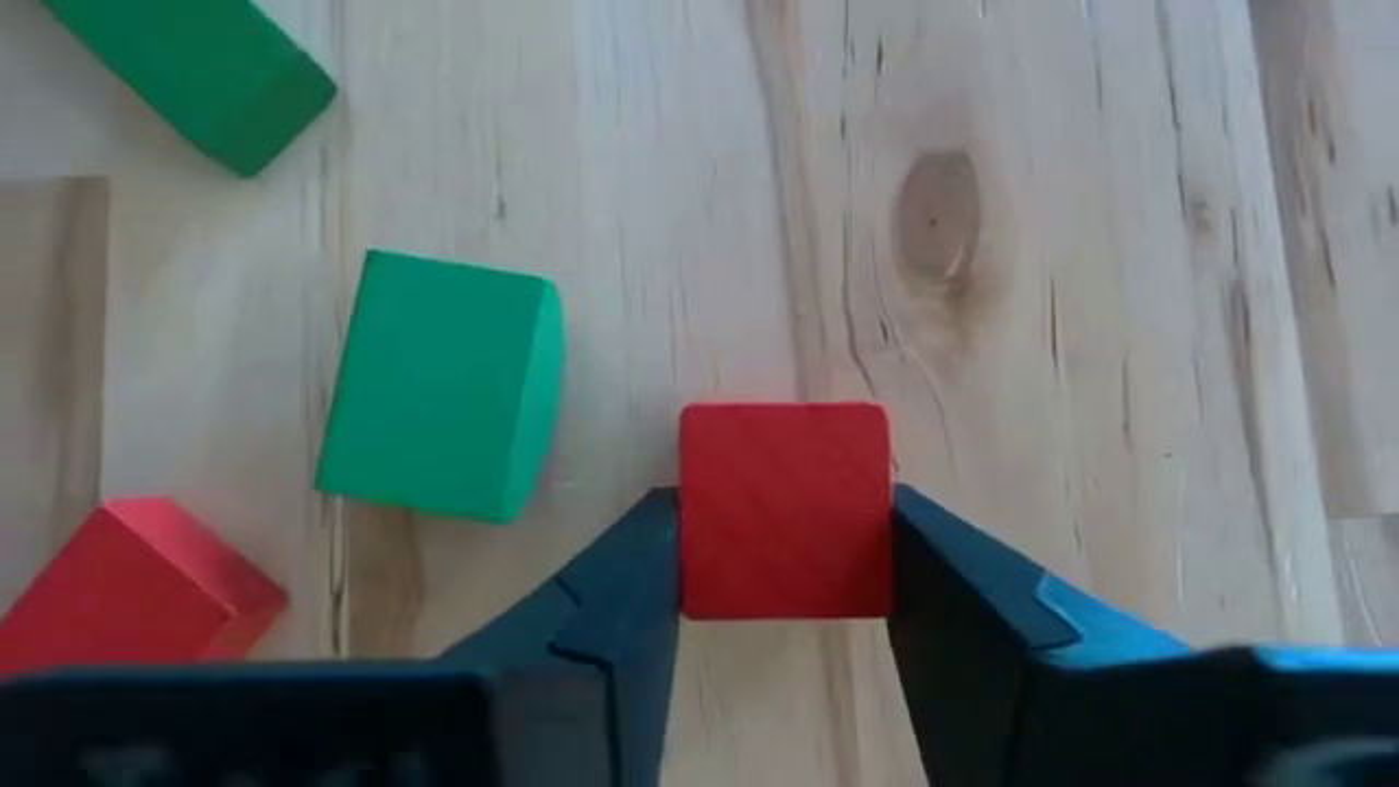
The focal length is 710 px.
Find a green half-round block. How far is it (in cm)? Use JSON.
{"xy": [440, 388], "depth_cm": 10.8}
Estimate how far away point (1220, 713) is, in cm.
4.2
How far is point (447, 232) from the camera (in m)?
0.131
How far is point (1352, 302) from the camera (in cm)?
13.5
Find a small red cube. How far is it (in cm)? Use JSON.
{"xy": [785, 508], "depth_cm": 9.8}
